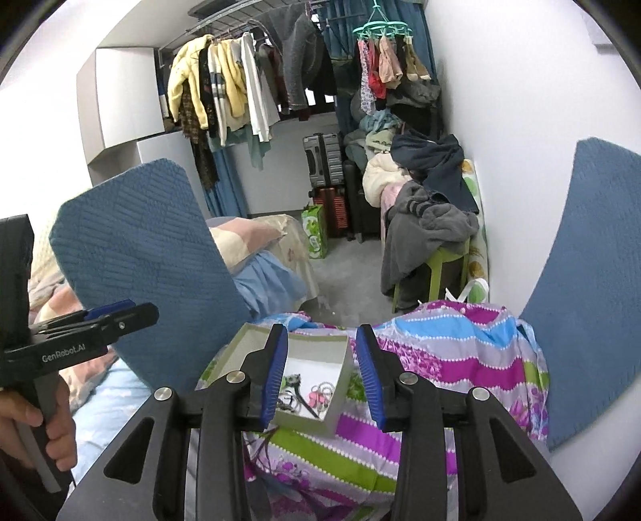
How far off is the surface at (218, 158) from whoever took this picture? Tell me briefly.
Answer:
Around 2.275 metres.
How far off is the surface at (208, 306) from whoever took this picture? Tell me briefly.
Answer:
Around 0.531 metres.
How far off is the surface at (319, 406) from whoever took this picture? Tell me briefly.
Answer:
Around 0.437 metres.
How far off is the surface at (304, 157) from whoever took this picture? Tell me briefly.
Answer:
Around 2.252 metres.
